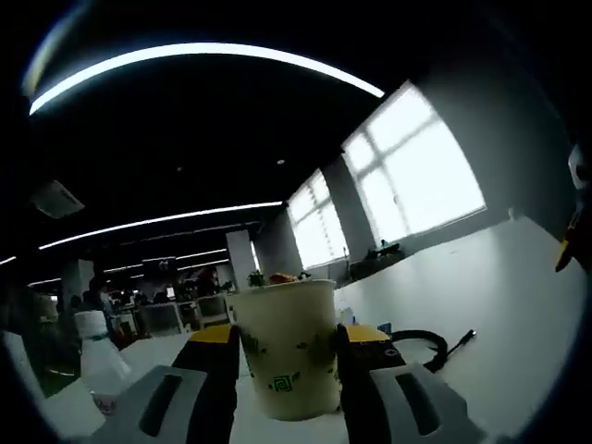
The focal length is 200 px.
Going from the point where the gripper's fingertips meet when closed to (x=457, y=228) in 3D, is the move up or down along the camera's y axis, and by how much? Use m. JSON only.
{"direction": "up", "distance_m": 0.118}

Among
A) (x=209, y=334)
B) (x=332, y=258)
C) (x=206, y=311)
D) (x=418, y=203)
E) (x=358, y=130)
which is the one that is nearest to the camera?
(x=209, y=334)

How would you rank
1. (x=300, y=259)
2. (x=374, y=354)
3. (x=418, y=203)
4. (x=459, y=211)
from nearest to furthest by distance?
1. (x=374, y=354)
2. (x=459, y=211)
3. (x=418, y=203)
4. (x=300, y=259)

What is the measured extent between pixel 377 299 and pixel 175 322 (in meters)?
2.246

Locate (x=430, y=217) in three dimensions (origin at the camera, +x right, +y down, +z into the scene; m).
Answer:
(1.656, -0.198, 1.943)

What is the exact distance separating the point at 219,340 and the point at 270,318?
0.099 feet

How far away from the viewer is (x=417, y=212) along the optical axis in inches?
83.38

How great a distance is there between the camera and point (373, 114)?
8.011ft

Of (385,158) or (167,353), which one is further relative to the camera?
(385,158)

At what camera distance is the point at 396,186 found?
2.375 m

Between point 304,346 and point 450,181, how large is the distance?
2.403 m

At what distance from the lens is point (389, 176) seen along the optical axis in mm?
2446

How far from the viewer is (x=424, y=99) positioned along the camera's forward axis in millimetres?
1627

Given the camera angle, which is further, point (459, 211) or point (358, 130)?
point (358, 130)

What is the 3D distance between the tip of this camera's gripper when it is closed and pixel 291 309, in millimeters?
27

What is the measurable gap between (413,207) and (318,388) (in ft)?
8.594

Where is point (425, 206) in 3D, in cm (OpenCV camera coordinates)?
(161.8, -33.8, 200.2)

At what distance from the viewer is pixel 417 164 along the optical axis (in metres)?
1.984

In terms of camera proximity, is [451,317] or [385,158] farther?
[385,158]

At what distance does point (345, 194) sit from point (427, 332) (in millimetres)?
3265

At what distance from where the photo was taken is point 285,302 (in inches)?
3.93

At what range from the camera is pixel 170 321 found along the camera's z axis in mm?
1832

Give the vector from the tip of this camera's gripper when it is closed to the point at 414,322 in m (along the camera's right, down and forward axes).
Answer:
(0.261, 0.137, 0.203)

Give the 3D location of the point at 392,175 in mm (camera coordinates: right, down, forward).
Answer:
(1380, -821, 2394)

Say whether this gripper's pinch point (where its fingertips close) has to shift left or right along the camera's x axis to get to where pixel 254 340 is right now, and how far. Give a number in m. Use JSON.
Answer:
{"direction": "left", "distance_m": 0.019}

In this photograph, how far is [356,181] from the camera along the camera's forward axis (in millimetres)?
3053

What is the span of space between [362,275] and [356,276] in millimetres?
107
